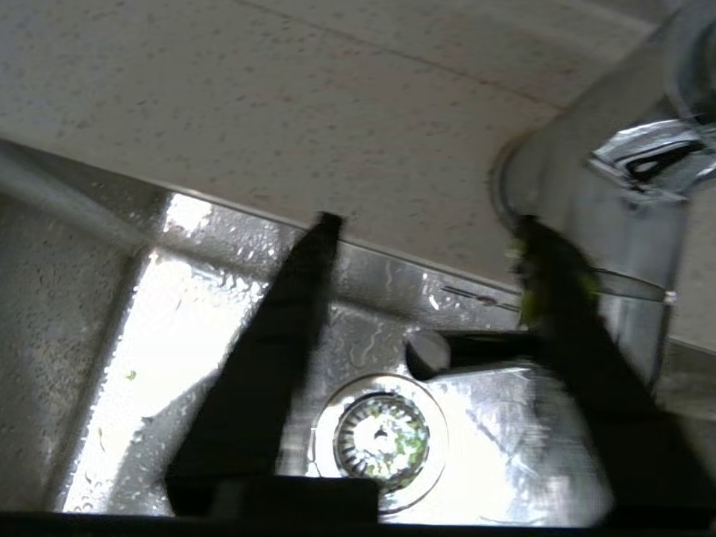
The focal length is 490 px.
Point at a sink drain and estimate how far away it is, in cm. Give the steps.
Pixel: (379, 441)
Edges: (327, 405), (440, 472)
Size in the image = √((440 − 327)² + (472 − 405)²) = 131 px
Real size ≈ 10.8 cm
Depth = focal length × real size ÷ size in the image = 490 × 10.8 ÷ 131 = 40.4 cm
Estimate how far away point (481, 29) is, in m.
0.20
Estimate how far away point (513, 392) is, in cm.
40.0
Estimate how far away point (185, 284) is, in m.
0.38
